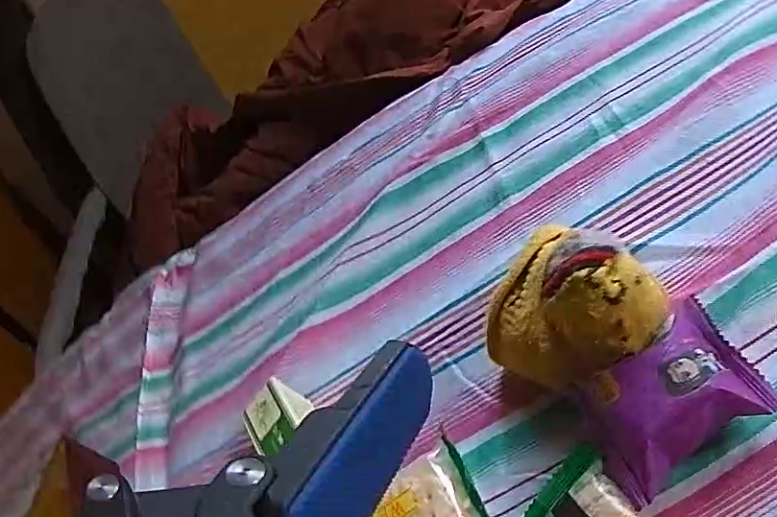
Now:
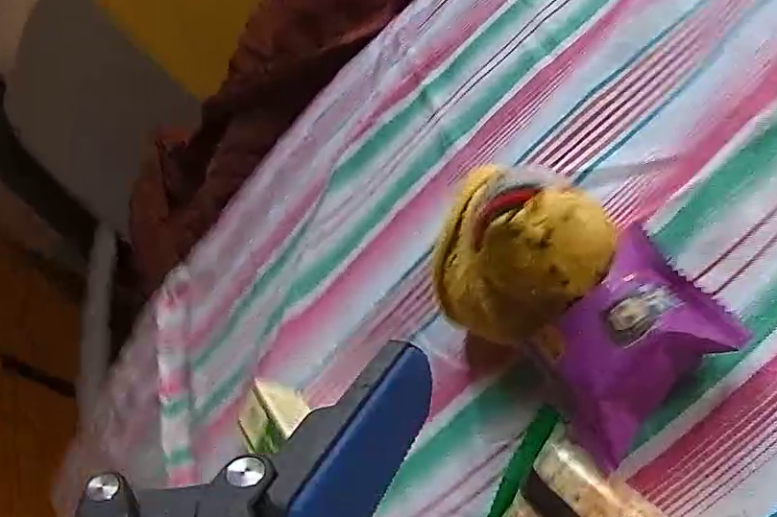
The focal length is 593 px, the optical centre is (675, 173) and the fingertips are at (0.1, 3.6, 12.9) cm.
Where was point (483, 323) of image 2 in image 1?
[530, 364]
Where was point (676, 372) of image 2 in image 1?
[713, 427]
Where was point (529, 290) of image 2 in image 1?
[592, 339]
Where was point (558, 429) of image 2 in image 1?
[596, 463]
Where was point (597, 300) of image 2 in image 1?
[655, 356]
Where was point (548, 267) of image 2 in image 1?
[615, 321]
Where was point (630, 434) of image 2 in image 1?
[664, 476]
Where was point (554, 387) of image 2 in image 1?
[593, 427]
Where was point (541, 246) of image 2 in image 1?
[614, 302]
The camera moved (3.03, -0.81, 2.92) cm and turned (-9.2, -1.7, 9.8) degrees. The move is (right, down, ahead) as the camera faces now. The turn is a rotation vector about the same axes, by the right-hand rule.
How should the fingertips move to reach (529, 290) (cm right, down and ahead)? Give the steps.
Match in image 1: (592, 339)
Lens distortion: small
Corrected for the turn = (592, 339) rotated by (9.2, 1.7, -9.8) degrees = (633, 250)
Shift in x = 633 - 529 = 104 px
Pixels from centre = 633 - 675 = -42 px
Depth = (focal length · move right - pixels from centre · move ahead) / shift = (593 · 3.03 - (-42) · 2.92) / 104 = (1796.79 - (-122.64)) / 104 = 1919.43 / 104 = 18.5 cm
Right of the camera ≈ -4.7 cm
Down from the camera ≈ 3.8 cm
From the fingertips = (right, down, depth) - fingertips = (-4.7, 3.8, 18.5) - (0.1, 3.6, 12.9) = (-4.8, 0.2, 5.6) cm
If I closed now, would that point be between the fingertips? no
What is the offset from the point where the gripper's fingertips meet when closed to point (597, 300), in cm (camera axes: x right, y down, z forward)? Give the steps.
Match in image 1: (655, 356)
Lens distortion: small
Corrected for the turn = (655, 356) rotated by (9.2, 1.7, -9.8) degrees = (695, 255)
Shift in x = 695 - 597 = 98 px
Pixels from centre = 695 - 675 = 20 px
Depth = (focal length · move right - pixels from centre · move ahead) / shift = (593 · 3.03 - 20 · 2.92) / 98 = (1796.79 - 58.4) / 98 = 1738.39 / 98 = 17.7 cm
Right of the camera = (x - centre x) · depth / focal length = (597 - 675) · 17.7 / 593 = -2.3 cm
Down from the camera = (y - centre y) · depth / focal length = (300 - 173) · 17.7 / 593 = 3.8 cm
From the fingertips = (right, down, depth) - fingertips = (-2.3, 3.8, 17.7) - (0.1, 3.6, 12.9) = (-2.4, 0.2, 4.8) cm
If I closed now, would that point be between the fingertips? no
